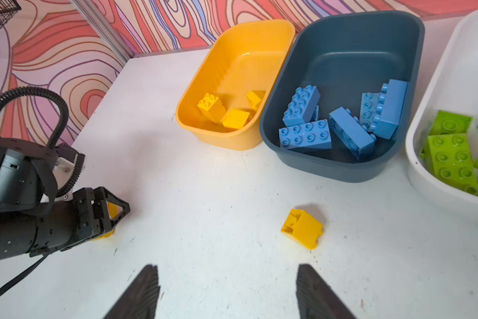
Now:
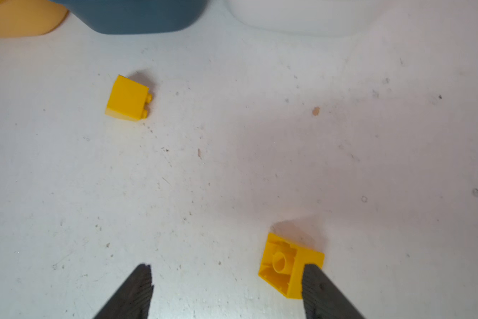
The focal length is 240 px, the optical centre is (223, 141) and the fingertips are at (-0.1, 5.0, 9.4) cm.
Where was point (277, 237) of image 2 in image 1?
out of view
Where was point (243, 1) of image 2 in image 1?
[435, 194]
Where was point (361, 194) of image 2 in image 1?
out of view
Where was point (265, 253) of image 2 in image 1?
out of view
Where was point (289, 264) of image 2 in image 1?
out of view
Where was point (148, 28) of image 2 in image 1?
[330, 176]
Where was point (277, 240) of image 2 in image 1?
out of view
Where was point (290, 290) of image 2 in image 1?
out of view
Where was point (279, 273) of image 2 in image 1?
out of view
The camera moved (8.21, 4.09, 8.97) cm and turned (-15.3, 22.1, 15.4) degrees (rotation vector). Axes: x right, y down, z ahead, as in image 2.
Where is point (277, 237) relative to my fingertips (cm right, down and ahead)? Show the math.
Same point in image 1: out of view, so can't triangulate
Depth by eye ≈ 17.9 cm
Right of the camera ≈ 4.1 cm
Down from the camera ≈ 6.7 cm
Offset = (right, down, depth) − fingertips = (4.1, 6.7, 17.9) − (-0.1, 5.0, 9.4) = (4.2, 1.7, 8.5) cm
Between the fingers? no
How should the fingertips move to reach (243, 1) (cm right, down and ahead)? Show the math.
Same point in image 1: (435, 194)
Lens distortion: small, but non-square pixels can throw off triangulation
Depth by eye ≈ 19.7 cm
Right of the camera ≈ 1.7 cm
Down from the camera ≈ -10.7 cm
Offset = (right, down, depth) − fingertips = (1.7, -10.7, 19.7) − (-0.1, 5.0, 9.4) = (1.8, -15.7, 10.3) cm
Between the fingers? no
